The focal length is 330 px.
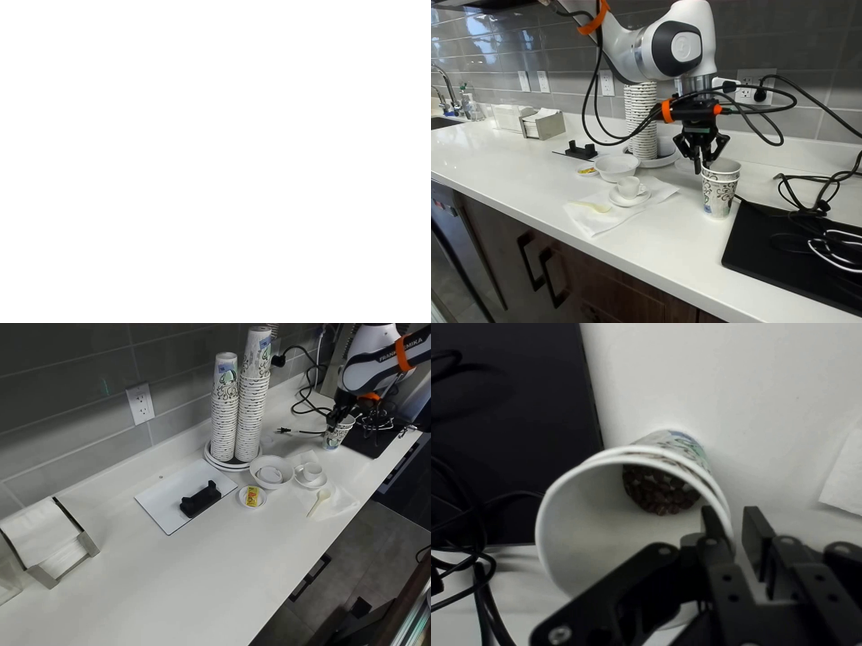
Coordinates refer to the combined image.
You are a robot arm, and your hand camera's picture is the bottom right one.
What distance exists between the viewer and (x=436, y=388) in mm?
267

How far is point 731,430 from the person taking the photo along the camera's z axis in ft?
0.807

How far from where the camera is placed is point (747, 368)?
0.751ft

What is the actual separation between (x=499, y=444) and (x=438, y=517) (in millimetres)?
99

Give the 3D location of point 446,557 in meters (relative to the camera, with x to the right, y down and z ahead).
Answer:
(-0.194, 0.071, 0.338)

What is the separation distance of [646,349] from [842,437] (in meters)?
0.156

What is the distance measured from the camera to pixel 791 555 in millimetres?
113

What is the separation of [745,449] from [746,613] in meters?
0.186

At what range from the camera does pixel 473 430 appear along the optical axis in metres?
0.274

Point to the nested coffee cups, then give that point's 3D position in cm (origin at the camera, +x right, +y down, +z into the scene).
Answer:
(625, 525), at (-1.5, 2.9, 24.0)

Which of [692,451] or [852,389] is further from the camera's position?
[852,389]

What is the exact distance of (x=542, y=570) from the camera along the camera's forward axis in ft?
1.076

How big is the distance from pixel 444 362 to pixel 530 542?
15.8 centimetres

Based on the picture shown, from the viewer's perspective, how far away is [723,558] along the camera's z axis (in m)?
0.115

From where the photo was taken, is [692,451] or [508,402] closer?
[692,451]

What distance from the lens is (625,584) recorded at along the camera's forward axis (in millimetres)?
102

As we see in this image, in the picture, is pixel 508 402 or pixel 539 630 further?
pixel 508 402

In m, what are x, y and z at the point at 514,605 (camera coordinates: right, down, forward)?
(-0.136, 0.125, 0.352)
